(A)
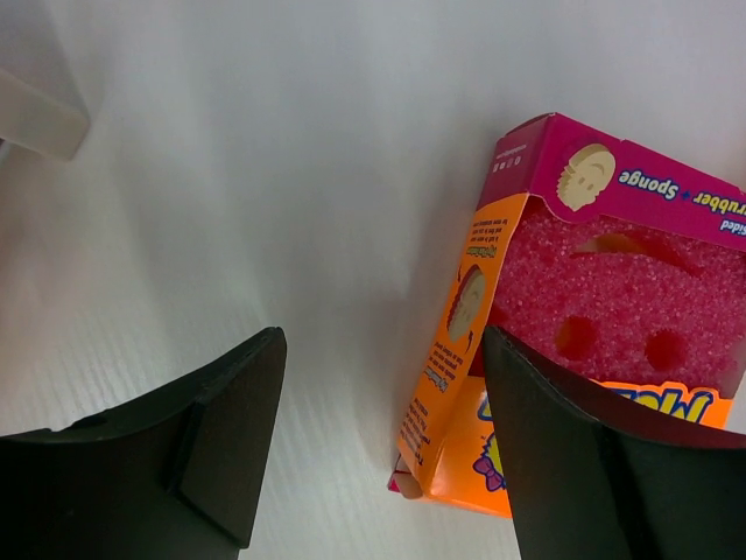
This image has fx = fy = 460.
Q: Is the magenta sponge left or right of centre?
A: Right
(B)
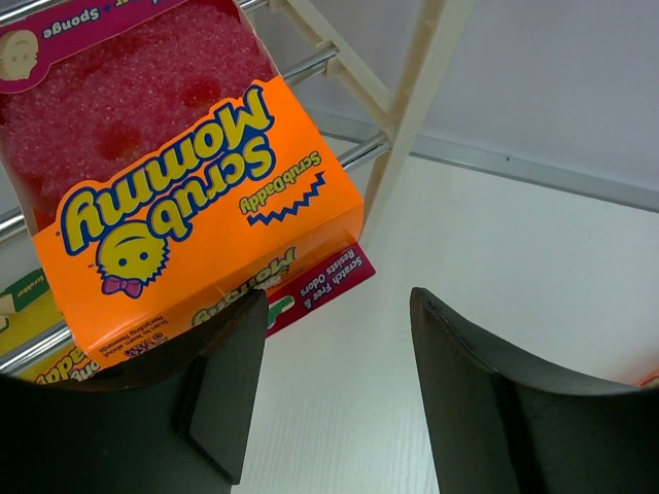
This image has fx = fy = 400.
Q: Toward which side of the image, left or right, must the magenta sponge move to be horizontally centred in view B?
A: Right
